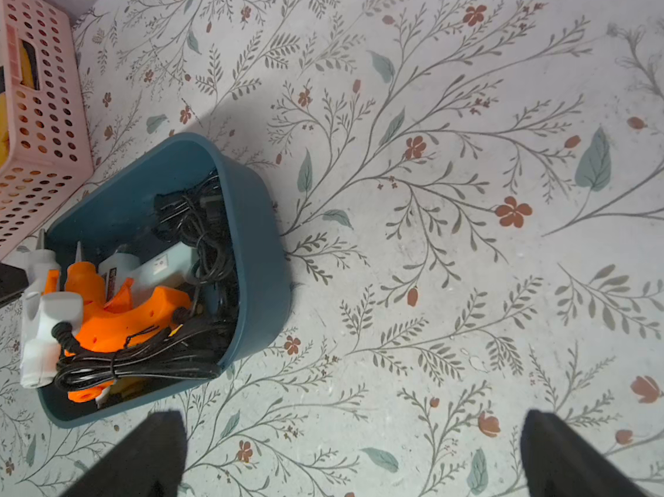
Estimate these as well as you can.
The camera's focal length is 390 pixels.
Question: Are the gripper fingertips closer than 200 millimetres to the teal storage box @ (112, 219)? (yes/no)
Answer: No.

